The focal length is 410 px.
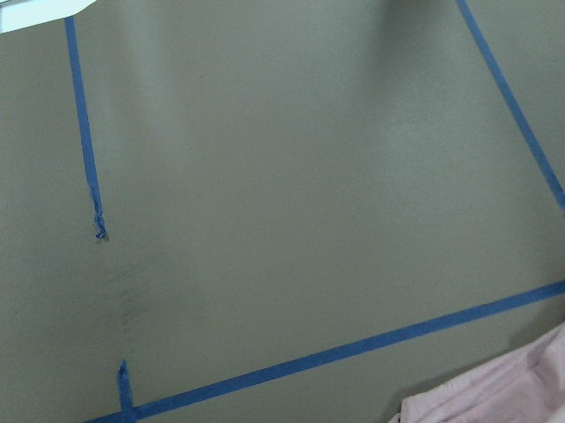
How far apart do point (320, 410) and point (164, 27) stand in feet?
1.285

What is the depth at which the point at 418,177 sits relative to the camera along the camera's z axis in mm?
368

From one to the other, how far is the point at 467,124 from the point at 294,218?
18.5 centimetres

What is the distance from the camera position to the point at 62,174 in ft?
1.249

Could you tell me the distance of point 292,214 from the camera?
14.23 inches

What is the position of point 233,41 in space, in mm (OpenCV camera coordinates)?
(-50, -175, 417)

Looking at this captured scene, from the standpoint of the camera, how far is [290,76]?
1.322ft

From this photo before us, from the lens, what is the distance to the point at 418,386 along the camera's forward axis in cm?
31.8

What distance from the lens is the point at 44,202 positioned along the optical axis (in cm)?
37.4

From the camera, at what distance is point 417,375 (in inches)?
12.62

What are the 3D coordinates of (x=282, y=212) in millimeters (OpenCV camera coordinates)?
(0, -1, 362)

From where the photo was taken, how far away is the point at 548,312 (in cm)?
33.2

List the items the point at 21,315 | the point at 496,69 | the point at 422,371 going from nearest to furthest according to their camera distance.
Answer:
the point at 422,371 → the point at 21,315 → the point at 496,69

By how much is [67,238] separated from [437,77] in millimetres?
375

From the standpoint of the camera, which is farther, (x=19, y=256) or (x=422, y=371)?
(x=19, y=256)

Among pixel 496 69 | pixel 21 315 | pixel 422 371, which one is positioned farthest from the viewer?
pixel 496 69

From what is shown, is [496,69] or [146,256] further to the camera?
[496,69]

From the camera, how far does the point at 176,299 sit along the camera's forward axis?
1.130 feet

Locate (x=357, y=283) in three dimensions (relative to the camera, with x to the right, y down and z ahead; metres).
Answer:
(0.062, 0.058, 0.342)

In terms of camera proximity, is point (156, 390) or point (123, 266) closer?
point (156, 390)

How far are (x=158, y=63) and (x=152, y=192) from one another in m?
0.137

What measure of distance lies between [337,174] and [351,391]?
0.595ft

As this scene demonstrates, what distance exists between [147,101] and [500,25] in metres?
0.360
